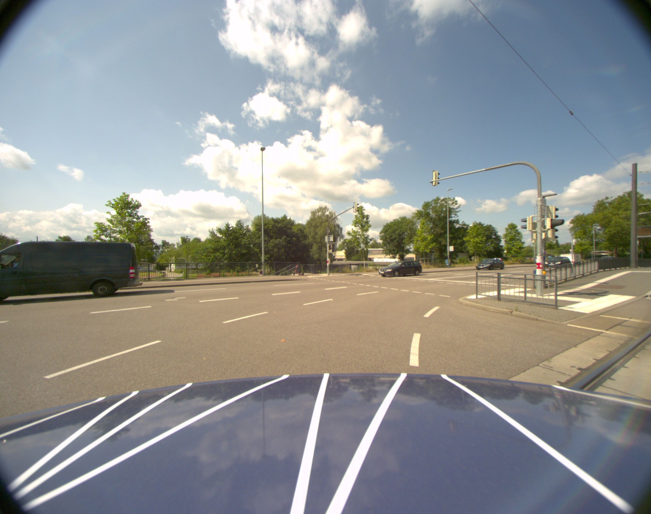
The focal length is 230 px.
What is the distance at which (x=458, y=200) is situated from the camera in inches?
2059

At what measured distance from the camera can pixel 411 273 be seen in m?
22.1

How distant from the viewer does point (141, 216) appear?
18.4 metres

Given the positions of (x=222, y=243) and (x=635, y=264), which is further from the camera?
(x=222, y=243)

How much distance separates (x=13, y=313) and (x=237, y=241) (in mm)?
36935

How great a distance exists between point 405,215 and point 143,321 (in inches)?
2576

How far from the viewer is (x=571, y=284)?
486 inches

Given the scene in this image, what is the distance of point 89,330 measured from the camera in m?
5.79

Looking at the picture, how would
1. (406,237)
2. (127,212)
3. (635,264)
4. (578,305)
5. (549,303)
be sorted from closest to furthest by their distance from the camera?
(578,305) → (549,303) → (127,212) → (635,264) → (406,237)

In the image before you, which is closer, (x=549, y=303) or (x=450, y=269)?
(x=549, y=303)

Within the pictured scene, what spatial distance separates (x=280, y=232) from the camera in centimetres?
4926

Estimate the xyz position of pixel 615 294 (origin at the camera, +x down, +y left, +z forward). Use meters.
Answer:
(1.45, -12.00, 9.49)

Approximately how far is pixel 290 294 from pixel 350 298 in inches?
134

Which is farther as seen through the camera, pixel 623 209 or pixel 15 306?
pixel 623 209

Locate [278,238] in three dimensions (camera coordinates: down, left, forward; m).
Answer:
(-4.76, 10.97, 52.20)

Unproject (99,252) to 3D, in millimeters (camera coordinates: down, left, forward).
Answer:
(-325, 10752, 10795)

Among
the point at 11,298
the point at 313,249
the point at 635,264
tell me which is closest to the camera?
the point at 11,298

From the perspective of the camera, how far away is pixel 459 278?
18.7 metres

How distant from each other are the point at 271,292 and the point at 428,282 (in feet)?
35.8

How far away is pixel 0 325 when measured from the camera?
634 centimetres

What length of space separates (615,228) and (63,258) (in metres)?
97.3

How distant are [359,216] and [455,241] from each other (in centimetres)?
3495

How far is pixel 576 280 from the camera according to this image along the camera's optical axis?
1328cm
